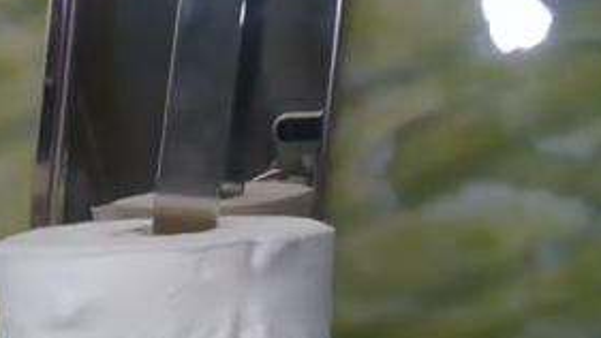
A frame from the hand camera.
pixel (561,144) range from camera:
35.2 centimeters
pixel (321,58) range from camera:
33.7 centimeters
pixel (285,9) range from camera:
33.5 centimeters
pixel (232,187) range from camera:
32.8 centimeters
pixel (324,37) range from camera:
33.7 centimeters
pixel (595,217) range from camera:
35.4 centimeters
